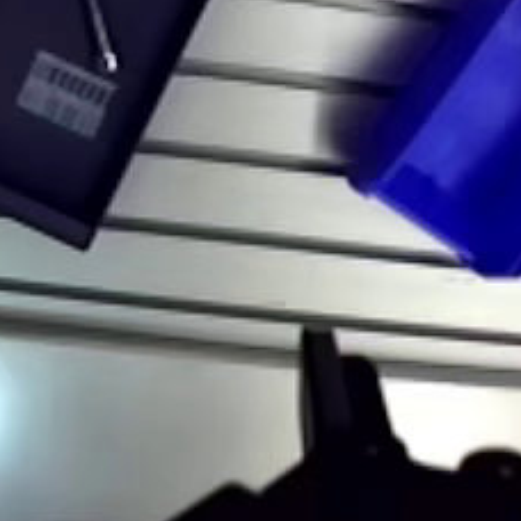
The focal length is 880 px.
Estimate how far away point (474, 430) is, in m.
0.577
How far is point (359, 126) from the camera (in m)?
0.514
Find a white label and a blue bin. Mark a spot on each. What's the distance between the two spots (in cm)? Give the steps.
White label: pixel (65, 94), depth ≈ 49.6 cm
Blue bin: pixel (513, 115), depth ≈ 51.2 cm
Difference in the image plane ≈ 26.7 cm
Depth difference = 51.2 - 49.6 = 1.6 cm
Straight-line distance = √(difference in the image plane² + depth difference²) = √(26.7² + 1.6²) = 26.7 cm
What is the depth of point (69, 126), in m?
0.503
